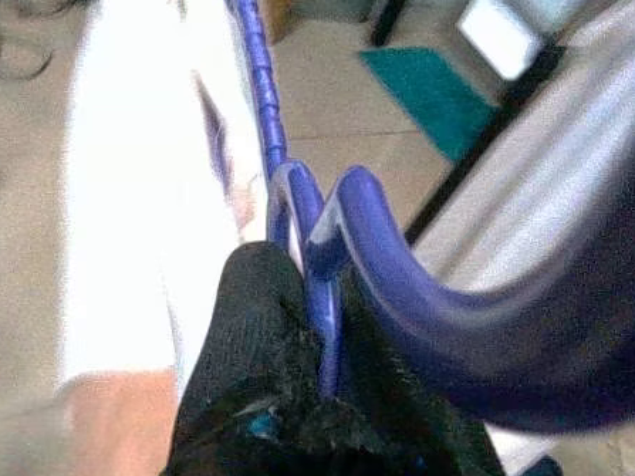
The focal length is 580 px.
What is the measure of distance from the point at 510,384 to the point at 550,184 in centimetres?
54.1

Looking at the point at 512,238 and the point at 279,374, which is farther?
the point at 512,238

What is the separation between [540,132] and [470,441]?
0.55 metres

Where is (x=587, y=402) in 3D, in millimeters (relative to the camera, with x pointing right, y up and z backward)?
(29, -18, -64)

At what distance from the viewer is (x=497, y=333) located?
66 millimetres

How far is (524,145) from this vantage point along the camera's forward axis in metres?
0.58

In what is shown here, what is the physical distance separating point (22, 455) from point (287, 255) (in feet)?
2.97

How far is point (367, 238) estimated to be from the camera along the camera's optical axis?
0.07 meters

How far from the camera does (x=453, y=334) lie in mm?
68

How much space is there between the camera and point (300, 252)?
8.3 centimetres

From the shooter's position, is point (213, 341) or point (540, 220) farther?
point (540, 220)

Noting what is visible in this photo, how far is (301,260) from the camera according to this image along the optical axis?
82 millimetres

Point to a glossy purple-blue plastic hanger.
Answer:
(283, 181)

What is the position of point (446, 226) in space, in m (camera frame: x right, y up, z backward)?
(0.142, 0.012, -0.652)

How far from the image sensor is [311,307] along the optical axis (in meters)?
0.07

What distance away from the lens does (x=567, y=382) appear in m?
0.06
